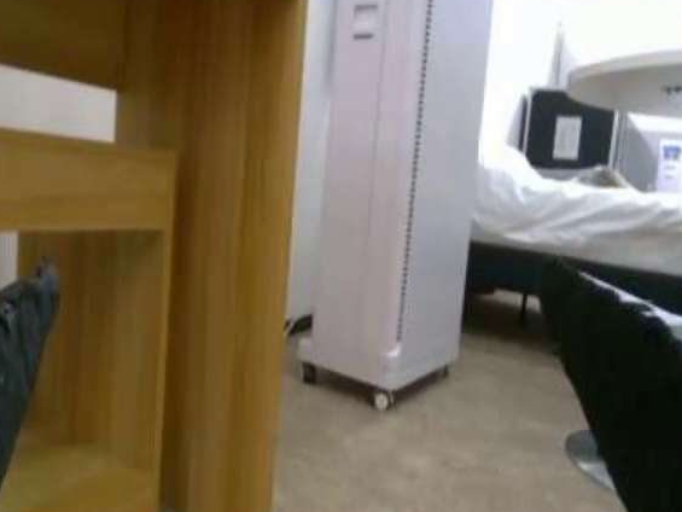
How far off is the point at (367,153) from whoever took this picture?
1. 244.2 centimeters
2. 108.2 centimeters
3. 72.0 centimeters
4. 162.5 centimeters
4
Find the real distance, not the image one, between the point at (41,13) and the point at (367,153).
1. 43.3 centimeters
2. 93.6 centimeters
2
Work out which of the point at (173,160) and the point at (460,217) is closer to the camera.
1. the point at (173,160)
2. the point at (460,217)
1
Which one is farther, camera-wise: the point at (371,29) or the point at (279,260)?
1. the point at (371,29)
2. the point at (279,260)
1
